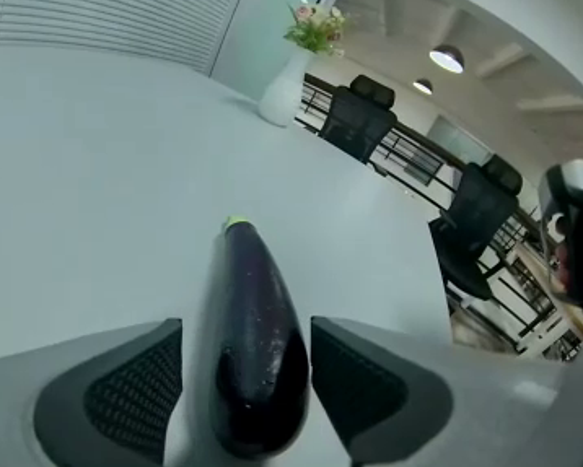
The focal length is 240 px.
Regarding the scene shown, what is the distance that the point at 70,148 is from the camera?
0.17 metres

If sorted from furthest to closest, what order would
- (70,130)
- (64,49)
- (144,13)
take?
(144,13) > (64,49) > (70,130)

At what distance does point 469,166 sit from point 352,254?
6.081 ft

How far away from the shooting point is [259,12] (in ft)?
3.41

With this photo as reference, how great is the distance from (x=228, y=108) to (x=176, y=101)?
6.12 inches

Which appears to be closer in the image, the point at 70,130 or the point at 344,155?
the point at 70,130

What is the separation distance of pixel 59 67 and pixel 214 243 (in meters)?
0.52

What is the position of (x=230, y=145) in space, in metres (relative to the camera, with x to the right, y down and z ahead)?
(-0.091, -0.133, 0.347)

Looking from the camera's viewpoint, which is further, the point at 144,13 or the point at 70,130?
the point at 144,13

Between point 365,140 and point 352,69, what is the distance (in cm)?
337.5

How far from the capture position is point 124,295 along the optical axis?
0.394 ft

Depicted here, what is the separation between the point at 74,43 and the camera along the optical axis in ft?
1.40

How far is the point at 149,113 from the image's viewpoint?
0.31m

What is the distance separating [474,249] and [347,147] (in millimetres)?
1262

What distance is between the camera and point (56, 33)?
0.36 metres

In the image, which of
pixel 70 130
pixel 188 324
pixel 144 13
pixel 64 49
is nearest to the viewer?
pixel 188 324

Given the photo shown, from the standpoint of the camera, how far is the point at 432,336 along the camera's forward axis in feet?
0.74

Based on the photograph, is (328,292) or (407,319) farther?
(407,319)

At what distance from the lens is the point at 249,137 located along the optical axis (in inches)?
16.52

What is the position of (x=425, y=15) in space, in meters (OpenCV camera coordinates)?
(2.323, -3.412, 2.874)

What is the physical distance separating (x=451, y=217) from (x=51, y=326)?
6.849 feet

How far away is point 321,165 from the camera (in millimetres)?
488

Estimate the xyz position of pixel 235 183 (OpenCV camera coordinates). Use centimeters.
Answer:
(-6.4, -5.7, 27.0)
